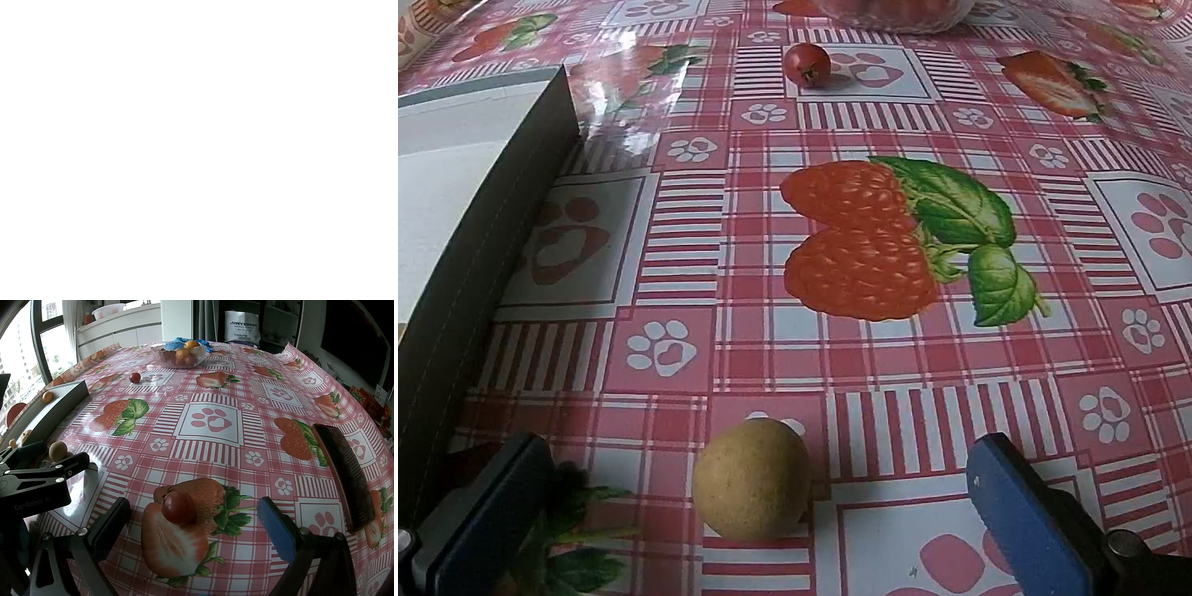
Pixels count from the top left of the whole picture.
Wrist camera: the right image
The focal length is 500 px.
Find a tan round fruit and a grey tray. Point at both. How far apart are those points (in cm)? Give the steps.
Tan round fruit: at (753, 480), depth: about 9.3 cm
Grey tray: at (485, 225), depth: about 13.9 cm
Gap across the image: about 10.2 cm
Depth gap = 13.9 - 9.3 = 4.6 cm
Distance = sqrt(gap across the image^2 + depth gap^2) = sqrt(10.2^2 + 4.6^2) = 11.2 cm
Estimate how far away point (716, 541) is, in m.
0.105
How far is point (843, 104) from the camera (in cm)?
21.8
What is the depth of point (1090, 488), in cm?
10.3
